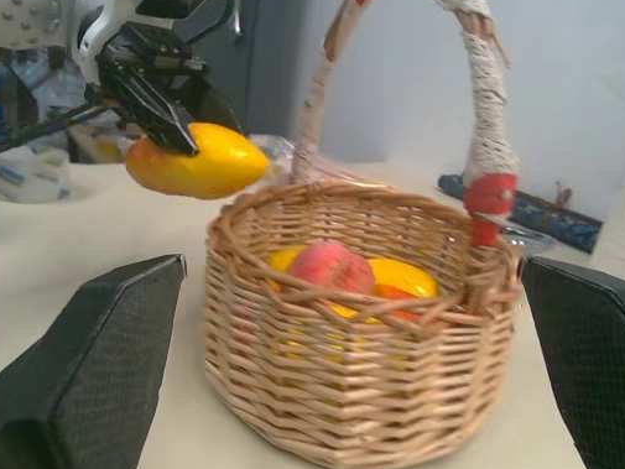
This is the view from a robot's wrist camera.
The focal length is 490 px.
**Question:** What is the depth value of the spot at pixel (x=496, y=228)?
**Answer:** Relative to the camera, the spot at pixel (x=496, y=228) sits at a depth of 22.2cm.

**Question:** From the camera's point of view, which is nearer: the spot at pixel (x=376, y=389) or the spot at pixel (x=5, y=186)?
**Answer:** In the comparison between the spot at pixel (x=376, y=389) and the spot at pixel (x=5, y=186), the closer to the camera is the spot at pixel (x=376, y=389).

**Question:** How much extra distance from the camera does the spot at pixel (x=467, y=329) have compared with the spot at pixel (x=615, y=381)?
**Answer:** Along the optical axis, the spot at pixel (x=467, y=329) is offset behind the spot at pixel (x=615, y=381) by 16.1cm.

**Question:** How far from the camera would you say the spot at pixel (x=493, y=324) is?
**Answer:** From where the picture was taken, the spot at pixel (x=493, y=324) is about 23.7cm away.

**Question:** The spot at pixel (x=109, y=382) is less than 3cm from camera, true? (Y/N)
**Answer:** N

